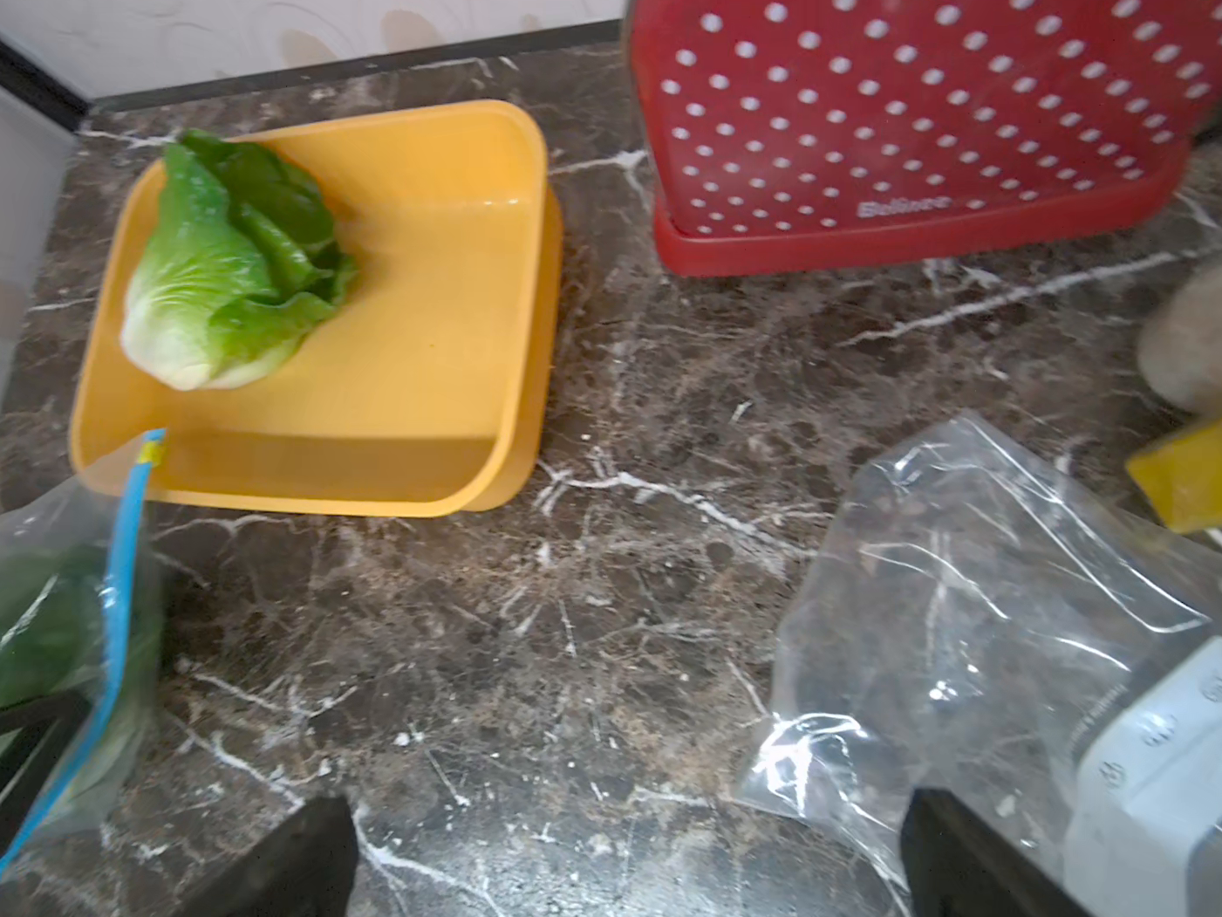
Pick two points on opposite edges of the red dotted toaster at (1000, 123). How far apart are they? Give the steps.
Physical span ≈ 24.2 cm
Edge pixels: (645, 123), (1197, 123)
Apparent span = 1197 − 645 = 552 px
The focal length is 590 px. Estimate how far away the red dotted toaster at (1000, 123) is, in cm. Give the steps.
Depth = focal length × physical span / apparent span = 590 × 24.2 / 552 = 25.9 cm
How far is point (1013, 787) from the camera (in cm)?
29.4
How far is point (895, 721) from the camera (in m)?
0.312
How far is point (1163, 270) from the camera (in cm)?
31.5
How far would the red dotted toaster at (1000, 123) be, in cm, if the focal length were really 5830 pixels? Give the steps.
Depth = focal length × physical span / apparent span = 5830 × 24.2 / 552 = 255.6 cm
